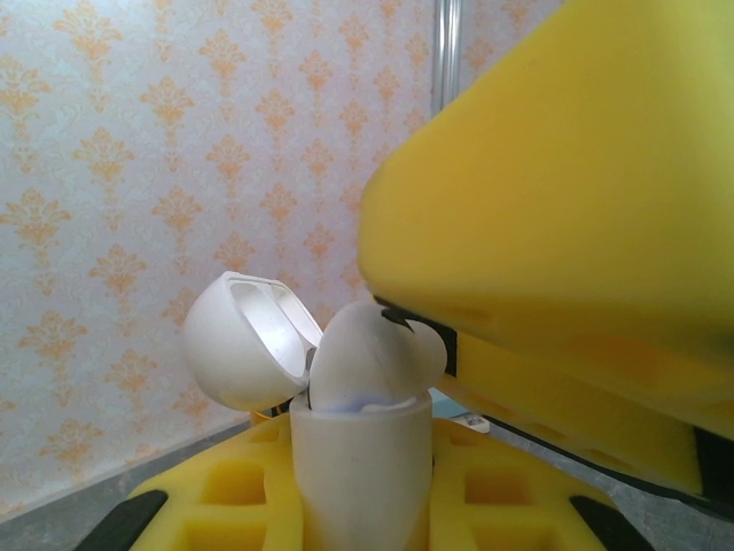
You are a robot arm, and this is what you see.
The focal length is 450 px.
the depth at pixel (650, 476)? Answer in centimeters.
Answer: 7.8 cm
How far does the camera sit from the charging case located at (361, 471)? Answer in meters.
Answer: 0.057 m
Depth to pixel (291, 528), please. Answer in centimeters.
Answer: 5.4 cm
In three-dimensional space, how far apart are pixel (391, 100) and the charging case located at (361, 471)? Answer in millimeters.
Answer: 764 mm
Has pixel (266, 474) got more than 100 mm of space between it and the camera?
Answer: Nope
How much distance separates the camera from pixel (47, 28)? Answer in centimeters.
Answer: 42.8 cm
